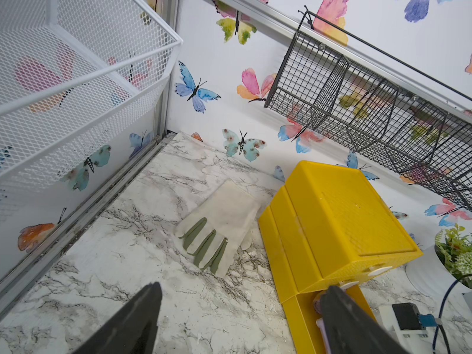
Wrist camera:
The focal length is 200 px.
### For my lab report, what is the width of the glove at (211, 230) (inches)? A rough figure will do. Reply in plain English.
The width across the glove at (211, 230) works out to 5 inches.

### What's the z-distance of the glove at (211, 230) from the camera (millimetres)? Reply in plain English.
The glove at (211, 230) lies at roughly 480 millimetres from the camera.

